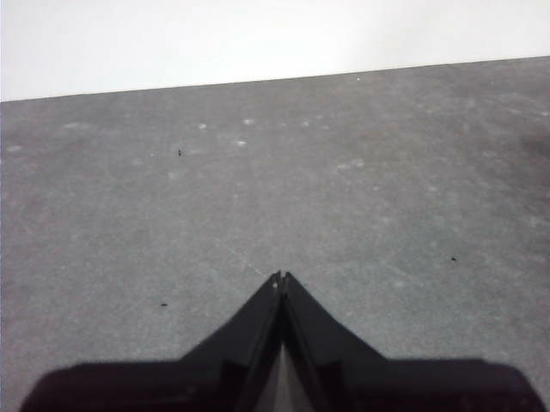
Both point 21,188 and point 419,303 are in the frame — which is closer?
point 419,303

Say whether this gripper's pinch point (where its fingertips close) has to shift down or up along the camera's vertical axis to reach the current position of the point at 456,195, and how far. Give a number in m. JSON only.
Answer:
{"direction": "up", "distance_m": 0.038}

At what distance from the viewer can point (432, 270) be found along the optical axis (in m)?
0.294

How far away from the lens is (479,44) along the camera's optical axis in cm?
76.3

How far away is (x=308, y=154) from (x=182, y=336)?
27.4cm

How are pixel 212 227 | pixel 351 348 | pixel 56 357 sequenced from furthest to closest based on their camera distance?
pixel 212 227 → pixel 56 357 → pixel 351 348

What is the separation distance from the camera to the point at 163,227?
348 mm

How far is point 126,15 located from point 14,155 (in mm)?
294

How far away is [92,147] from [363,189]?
34.1 centimetres

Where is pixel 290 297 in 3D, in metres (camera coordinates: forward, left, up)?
(0.110, -0.002, -0.026)

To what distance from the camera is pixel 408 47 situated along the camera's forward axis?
74.1cm

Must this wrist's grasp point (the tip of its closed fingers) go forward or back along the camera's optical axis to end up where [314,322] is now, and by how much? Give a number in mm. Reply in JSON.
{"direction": "back", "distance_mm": 38}

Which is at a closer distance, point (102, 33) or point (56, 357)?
point (56, 357)

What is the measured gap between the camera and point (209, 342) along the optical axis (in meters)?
0.086

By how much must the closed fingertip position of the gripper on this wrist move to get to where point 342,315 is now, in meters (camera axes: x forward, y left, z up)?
(0.127, -0.041, -0.046)

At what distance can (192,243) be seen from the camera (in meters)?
0.328

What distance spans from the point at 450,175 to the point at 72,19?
0.602 metres

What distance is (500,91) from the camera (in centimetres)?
62.9

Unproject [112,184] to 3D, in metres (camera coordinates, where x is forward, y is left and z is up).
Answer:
(0.414, 0.179, 0.024)

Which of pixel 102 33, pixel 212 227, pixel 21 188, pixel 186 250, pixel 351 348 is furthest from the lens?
pixel 102 33

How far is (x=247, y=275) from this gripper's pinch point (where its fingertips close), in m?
0.165

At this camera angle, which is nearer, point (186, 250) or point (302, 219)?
point (186, 250)

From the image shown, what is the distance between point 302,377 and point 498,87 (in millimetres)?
694

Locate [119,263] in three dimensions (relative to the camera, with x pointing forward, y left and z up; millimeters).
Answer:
(310, 129, -45)

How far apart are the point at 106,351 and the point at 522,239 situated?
0.321 metres

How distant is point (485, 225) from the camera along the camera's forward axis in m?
0.338

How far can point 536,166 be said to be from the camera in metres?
0.422
